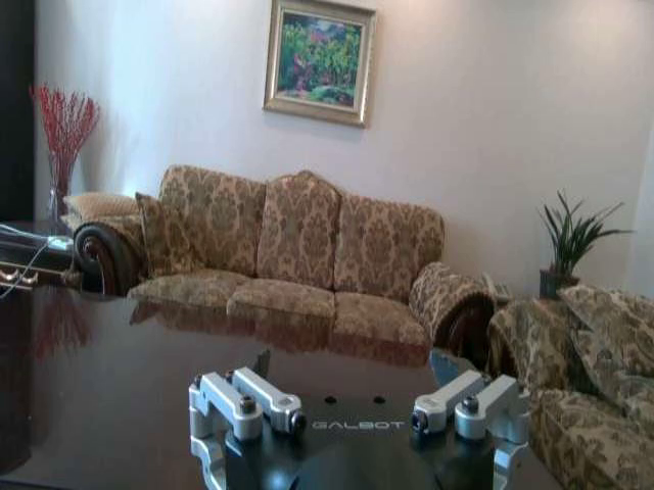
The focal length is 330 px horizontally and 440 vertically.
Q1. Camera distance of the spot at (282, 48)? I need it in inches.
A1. 100.4 inches

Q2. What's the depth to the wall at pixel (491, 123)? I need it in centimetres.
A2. 259.0 centimetres

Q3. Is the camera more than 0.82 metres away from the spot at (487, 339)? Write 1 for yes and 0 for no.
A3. 1

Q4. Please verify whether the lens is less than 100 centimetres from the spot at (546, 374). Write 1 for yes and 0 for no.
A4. 0

